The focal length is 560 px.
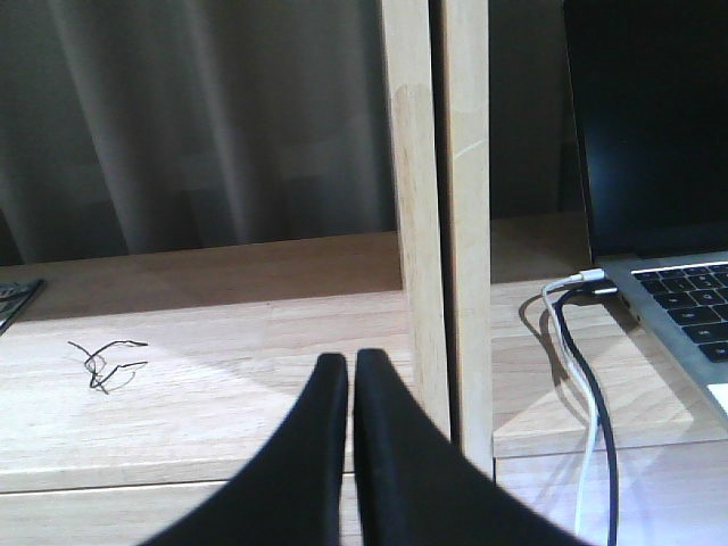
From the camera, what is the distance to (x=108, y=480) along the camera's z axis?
0.340 meters

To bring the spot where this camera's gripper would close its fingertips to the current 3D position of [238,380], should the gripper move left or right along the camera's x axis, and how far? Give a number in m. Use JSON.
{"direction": "left", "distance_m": 0.078}

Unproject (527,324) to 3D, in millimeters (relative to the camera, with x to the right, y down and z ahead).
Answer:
(135, 58, 434)

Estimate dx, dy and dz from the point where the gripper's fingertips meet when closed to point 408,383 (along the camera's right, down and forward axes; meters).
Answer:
(0.037, 0.056, 0.240)

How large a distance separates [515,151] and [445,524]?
59.2cm

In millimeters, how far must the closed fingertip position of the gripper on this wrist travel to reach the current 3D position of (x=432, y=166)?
146

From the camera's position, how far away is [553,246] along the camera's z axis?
52.1 cm

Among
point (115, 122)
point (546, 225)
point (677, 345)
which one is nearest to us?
point (677, 345)

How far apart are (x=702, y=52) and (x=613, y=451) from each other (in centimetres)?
32.9

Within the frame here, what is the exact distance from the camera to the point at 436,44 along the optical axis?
0.240m

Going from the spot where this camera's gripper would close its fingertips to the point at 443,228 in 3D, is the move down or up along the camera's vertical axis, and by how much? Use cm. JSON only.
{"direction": "up", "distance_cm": 4.0}

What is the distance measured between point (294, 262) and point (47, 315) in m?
0.225

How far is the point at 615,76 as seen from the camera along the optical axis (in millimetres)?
457

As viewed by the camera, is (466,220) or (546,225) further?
(546,225)

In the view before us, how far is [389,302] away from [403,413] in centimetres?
38.3

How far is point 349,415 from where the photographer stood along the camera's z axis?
0.554ft

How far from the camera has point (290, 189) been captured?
2.178ft

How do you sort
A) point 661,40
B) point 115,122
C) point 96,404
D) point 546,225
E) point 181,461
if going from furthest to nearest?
point 115,122, point 546,225, point 661,40, point 96,404, point 181,461

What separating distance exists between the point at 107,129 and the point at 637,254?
0.544 m

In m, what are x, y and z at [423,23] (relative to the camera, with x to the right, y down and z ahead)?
(0.029, -0.091, 0.228)

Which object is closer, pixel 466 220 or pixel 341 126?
pixel 466 220

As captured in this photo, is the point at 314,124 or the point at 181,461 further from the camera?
the point at 314,124

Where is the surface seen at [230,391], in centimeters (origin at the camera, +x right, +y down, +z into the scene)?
(-8.1, 9.6, 38.2)

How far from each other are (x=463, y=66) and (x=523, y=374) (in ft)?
0.757

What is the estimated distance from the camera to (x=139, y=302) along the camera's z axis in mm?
513

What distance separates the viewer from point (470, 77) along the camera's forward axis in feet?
0.786

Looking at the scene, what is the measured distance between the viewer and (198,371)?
0.408 m
